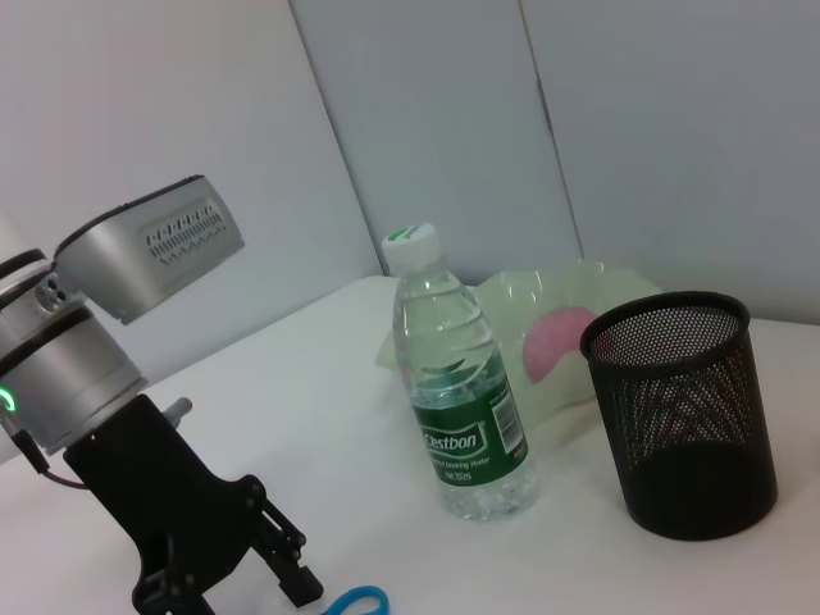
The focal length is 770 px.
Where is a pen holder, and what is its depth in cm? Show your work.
Position in the image: (721, 460)
Edges: (659, 295), (699, 540)
Span in the image = √((699 − 659)² + (540 − 295)²) = 248 px
Actual span ≈ 13.0 cm
Depth = focal length × actual span / span in the image = 770 × 13.0 / 248 = 40.4 cm
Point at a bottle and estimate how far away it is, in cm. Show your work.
Position in the image: (449, 358)
Edges: (406, 228), (500, 516)
Span in the image = √((500 − 406)² + (516 − 228)²) = 303 px
Actual span ≈ 18.0 cm
Depth = focal length × actual span / span in the image = 770 × 18.0 / 303 = 45.7 cm
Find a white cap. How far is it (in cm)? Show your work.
Position in the image: (411, 249)
Edges: (385, 258), (439, 238)
Span in the image = √((439 − 385)² + (258 − 238)²) = 58 px
Actual span ≈ 3.2 cm
Depth = focal length × actual span / span in the image = 770 × 3.2 / 58 = 42.5 cm
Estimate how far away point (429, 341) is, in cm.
43.3
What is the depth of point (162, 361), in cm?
91.6
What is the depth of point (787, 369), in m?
0.52
